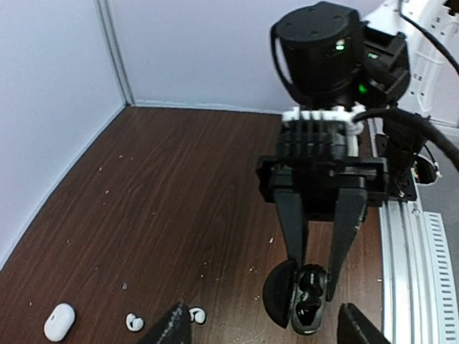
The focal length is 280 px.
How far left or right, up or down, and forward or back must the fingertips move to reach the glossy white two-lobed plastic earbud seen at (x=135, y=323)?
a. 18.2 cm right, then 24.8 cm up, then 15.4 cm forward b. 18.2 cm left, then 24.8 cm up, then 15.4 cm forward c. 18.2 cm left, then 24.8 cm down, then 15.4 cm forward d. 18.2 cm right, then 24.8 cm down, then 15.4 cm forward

c

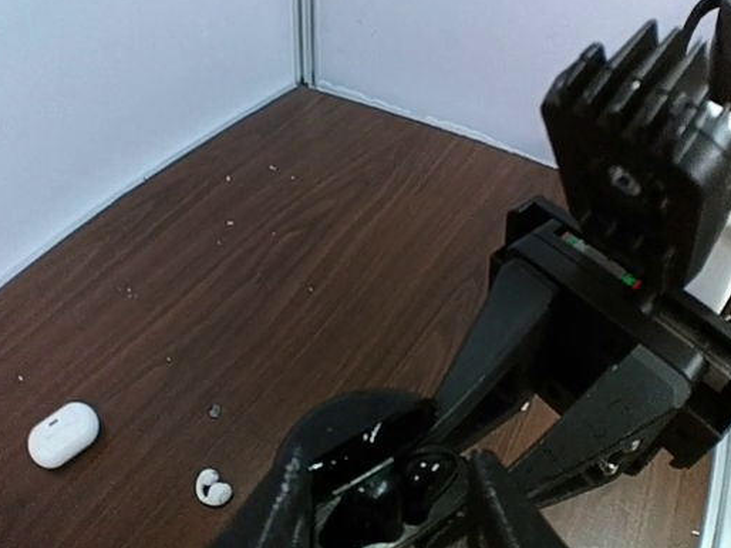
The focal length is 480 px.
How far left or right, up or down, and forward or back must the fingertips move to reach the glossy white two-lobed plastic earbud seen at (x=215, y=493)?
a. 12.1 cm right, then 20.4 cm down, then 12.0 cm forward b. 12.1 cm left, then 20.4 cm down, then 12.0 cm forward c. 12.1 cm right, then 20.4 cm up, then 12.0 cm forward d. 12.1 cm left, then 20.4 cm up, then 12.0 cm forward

b

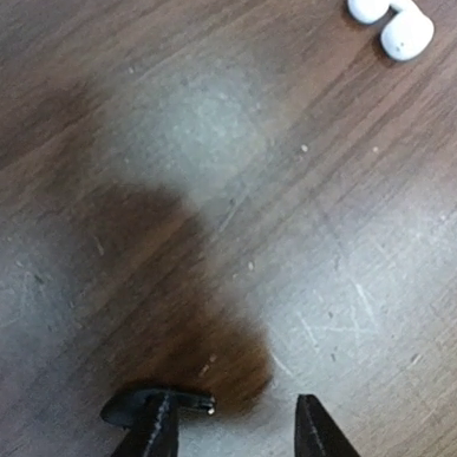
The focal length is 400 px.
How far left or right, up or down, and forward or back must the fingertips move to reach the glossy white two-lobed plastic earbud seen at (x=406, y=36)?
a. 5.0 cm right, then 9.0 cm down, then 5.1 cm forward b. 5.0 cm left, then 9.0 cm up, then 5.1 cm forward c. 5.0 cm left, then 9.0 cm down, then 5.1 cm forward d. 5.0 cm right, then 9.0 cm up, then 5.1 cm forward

d

